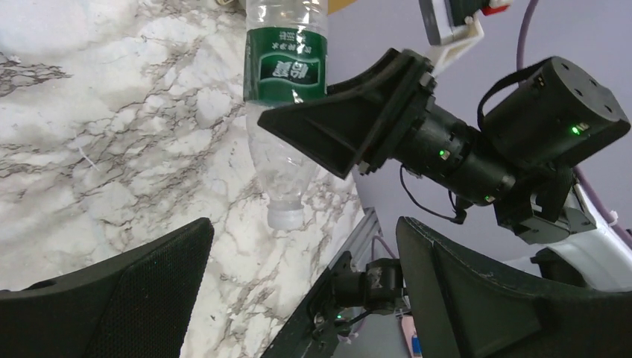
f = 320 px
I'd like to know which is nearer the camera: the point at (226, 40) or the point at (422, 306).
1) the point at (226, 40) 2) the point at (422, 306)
2) the point at (422, 306)
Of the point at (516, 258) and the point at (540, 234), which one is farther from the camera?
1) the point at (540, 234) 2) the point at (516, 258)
2) the point at (516, 258)
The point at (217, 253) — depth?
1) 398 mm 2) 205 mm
1) 398 mm
